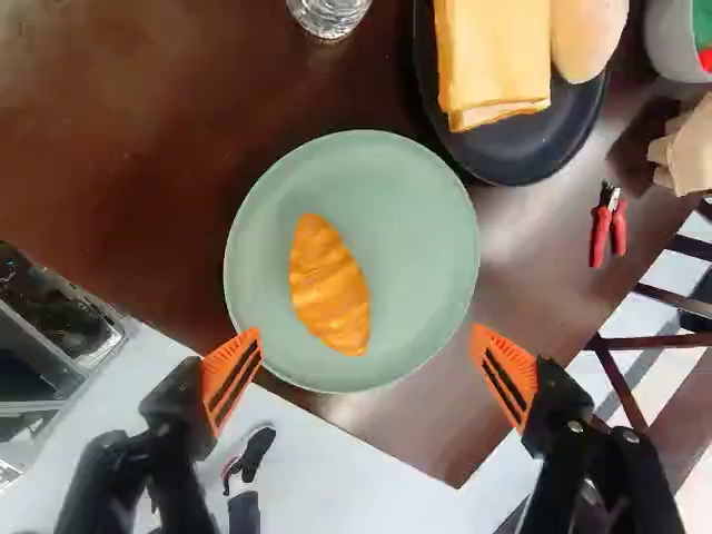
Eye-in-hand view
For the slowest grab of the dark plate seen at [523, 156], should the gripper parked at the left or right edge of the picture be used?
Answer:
Left
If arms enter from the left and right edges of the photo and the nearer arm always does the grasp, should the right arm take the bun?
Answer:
Yes
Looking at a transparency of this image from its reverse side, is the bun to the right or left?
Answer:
Left
